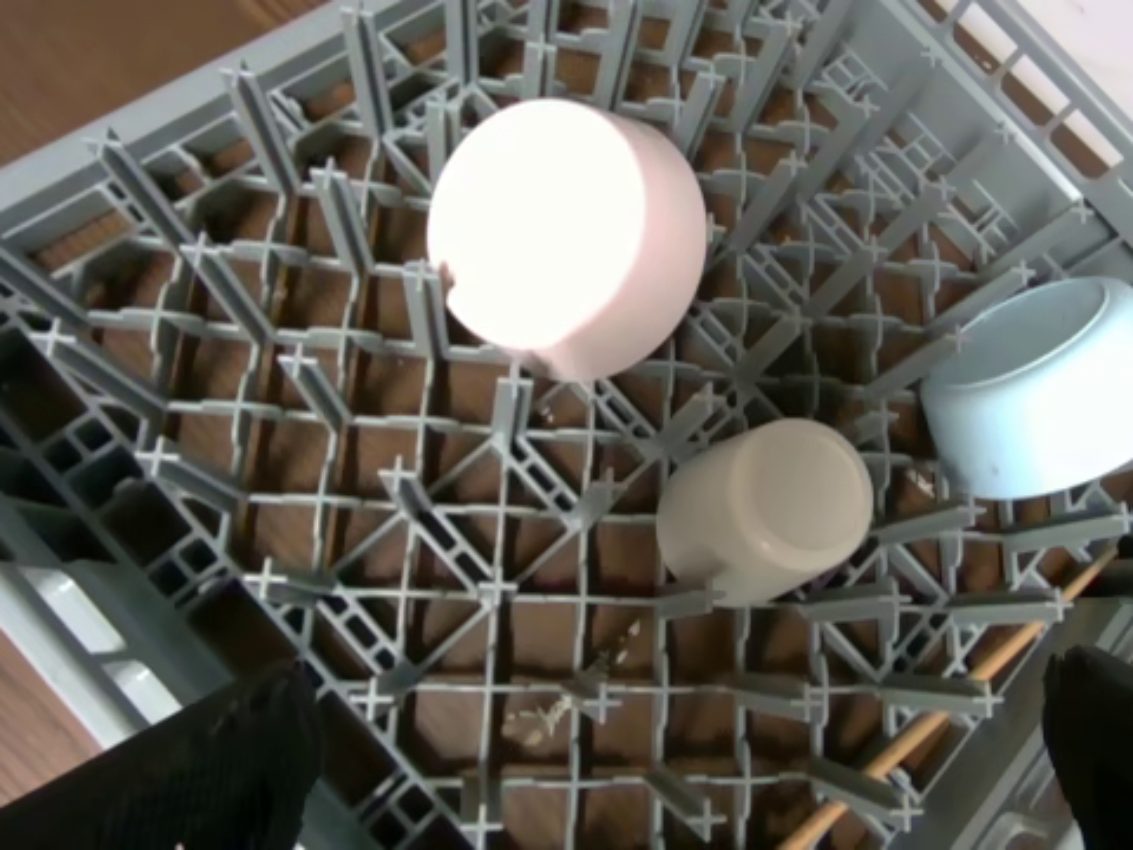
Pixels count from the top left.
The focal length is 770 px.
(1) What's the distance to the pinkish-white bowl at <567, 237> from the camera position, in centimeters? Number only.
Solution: 28.9
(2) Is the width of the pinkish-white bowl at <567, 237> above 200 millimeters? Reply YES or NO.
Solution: NO.
